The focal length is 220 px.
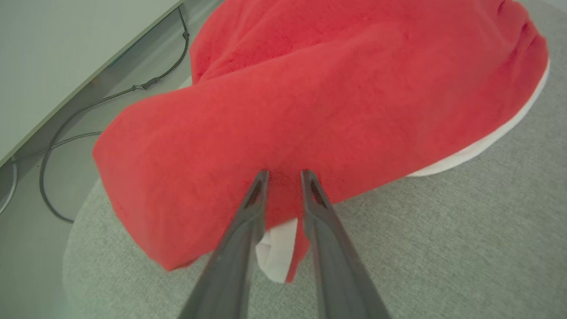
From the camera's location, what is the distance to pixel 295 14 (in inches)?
4.33

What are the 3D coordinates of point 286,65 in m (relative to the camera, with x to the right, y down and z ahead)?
(0.002, -0.044, 0.101)

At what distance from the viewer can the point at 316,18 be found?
0.360 feet

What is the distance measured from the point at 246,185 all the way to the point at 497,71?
0.472ft

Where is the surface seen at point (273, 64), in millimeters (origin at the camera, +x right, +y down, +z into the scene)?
(-5, -44, 103)

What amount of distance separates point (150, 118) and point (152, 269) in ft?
0.306

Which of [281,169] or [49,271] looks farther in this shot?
[49,271]

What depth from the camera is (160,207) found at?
98mm

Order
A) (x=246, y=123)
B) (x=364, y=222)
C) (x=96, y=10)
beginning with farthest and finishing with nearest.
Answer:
(x=96, y=10) → (x=364, y=222) → (x=246, y=123)

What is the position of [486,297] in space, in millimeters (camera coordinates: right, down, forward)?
(101, 69, 107)

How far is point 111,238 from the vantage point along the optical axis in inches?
5.70

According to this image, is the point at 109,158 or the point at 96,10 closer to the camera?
the point at 109,158

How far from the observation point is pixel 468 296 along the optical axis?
0.354 ft

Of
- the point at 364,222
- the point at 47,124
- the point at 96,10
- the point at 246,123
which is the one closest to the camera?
the point at 246,123

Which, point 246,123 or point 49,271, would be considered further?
point 49,271

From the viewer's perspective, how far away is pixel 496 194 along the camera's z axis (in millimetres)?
119

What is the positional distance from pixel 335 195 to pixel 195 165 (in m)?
0.065

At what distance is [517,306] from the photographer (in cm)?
10.4

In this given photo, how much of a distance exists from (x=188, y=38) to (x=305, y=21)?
2.093 feet

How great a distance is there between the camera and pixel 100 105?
21.73 inches

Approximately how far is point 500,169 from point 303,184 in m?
0.120

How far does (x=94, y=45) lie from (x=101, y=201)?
1.577ft

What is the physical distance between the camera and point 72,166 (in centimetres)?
50.6
